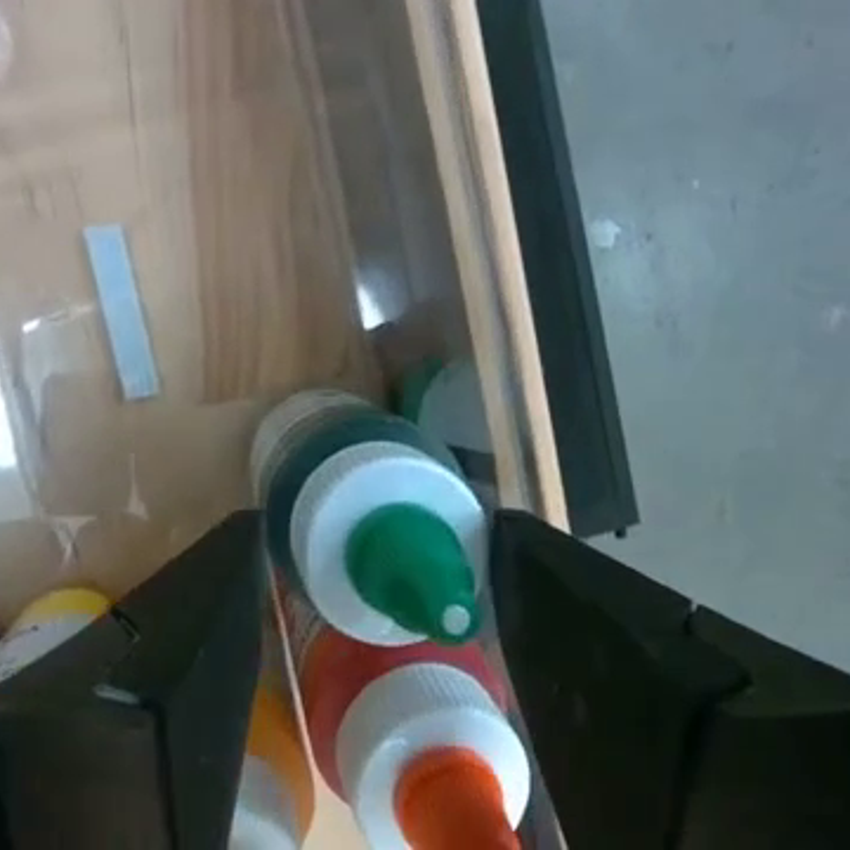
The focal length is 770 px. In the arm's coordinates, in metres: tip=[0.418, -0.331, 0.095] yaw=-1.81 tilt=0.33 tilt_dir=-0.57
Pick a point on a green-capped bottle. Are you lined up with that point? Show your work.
Green-capped bottle: at (378, 541)
Spot straight below the gripper: (393, 554)
Error right in the picture ≈ -0.004 m
Error up in the picture ≈ 0.003 m
Picture right, in the arm's axes = (cos(yaw), sin(yaw)) = (cos(-1.81), sin(-1.81)) = (-0.237, -0.972)
Picture up, in the arm's axes = (-sin(yaw), cos(yaw)) = (0.972, -0.237)
Move = error right · picture right + error up · picture up = -0.004 · (-0.237, -0.972) + 0.003 · (0.972, -0.237) = (0.004, 0.003) m
Goal = tip + move = (0.418, -0.331) + (0.004, 0.003) = (0.422, -0.328) m
Length of the move = √(0.004² + 0.003²) = 0.005 m
Lined up (within 0.02 m)? 0.005 < 0.02, so yes
